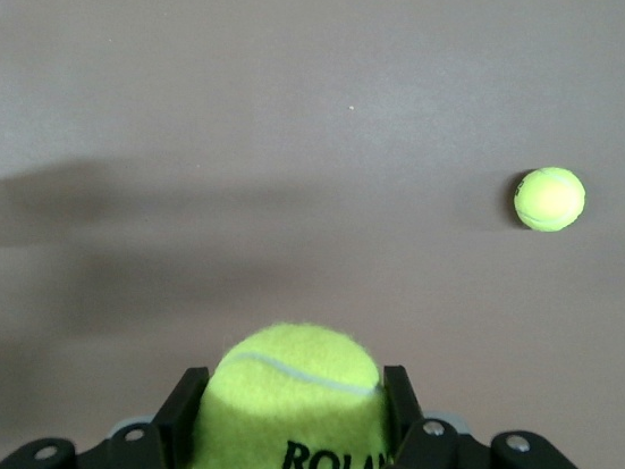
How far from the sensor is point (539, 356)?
51.7 cm

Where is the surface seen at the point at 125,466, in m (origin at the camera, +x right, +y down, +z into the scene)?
(-0.042, 0.052, 0.101)

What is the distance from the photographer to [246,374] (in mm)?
139

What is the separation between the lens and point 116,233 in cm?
51.5

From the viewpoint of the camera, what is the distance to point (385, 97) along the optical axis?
47.2cm

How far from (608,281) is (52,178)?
652 mm

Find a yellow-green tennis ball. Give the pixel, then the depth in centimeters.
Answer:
(289, 410), 12.7 centimeters

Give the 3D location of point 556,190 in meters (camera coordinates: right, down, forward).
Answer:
(0.244, -0.044, 0.429)

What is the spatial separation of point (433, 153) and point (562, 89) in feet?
0.500

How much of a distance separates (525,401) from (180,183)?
487 millimetres

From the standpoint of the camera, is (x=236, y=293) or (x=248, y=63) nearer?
(x=248, y=63)

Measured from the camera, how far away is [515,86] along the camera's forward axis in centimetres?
46.2

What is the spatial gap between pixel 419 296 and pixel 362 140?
0.631 feet

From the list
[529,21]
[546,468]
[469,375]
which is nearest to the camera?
[546,468]

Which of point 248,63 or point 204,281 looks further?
point 204,281

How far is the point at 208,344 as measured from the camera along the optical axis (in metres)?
0.535

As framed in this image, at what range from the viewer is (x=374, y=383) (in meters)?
0.143

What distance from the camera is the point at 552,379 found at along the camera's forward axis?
0.522 m
